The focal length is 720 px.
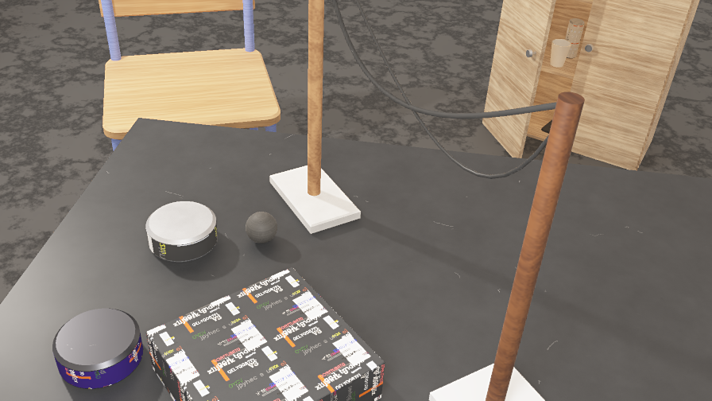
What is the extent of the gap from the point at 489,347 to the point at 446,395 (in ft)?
0.325

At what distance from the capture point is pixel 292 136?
3.667ft

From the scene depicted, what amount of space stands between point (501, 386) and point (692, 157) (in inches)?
89.03

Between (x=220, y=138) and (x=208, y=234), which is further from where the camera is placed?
(x=220, y=138)

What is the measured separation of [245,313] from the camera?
73.5cm

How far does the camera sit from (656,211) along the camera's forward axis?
3.292ft

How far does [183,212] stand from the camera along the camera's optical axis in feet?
2.943

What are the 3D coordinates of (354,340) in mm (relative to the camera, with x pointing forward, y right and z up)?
(713, -1, -139)

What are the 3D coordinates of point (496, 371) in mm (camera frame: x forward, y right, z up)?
(673, 131, -160)

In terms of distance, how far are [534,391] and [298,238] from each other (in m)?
0.352

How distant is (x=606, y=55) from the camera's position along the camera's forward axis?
2373mm

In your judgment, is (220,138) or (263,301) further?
(220,138)

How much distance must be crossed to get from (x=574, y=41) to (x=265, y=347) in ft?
7.116

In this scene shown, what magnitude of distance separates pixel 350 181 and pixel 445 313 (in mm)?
281

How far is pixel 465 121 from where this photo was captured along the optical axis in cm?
276.3

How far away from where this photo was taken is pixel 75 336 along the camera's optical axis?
0.727m

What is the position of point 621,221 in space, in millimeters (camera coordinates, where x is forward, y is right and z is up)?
(981, 363, -29)

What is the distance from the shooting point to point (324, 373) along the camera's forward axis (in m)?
0.678

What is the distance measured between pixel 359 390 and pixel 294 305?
0.378 feet

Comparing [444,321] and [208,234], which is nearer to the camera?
[444,321]

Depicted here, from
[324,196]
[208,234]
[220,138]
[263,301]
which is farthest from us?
[220,138]

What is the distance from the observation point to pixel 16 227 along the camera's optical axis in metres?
2.136

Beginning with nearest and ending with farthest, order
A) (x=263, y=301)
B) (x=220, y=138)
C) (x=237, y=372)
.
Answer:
(x=237, y=372) → (x=263, y=301) → (x=220, y=138)
